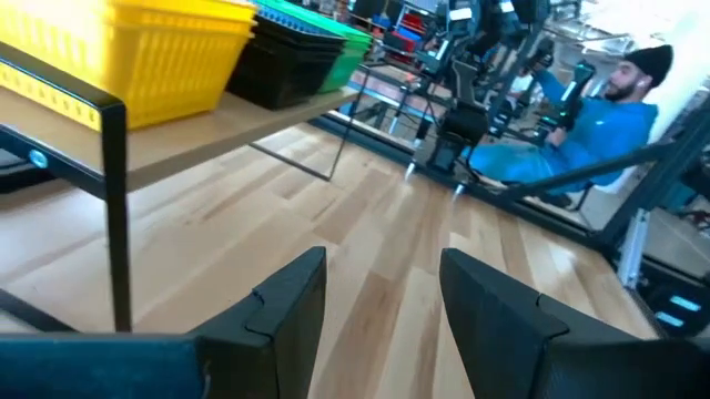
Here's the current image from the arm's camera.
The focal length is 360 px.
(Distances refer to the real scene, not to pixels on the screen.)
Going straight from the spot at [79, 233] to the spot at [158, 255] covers 6.8 centimetres.
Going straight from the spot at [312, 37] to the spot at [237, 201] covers 23.5 centimetres.
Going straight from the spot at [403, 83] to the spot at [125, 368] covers 203.5 centimetres.
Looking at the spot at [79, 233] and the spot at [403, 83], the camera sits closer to the spot at [79, 233].
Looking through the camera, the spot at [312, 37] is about 27.0 centimetres away.
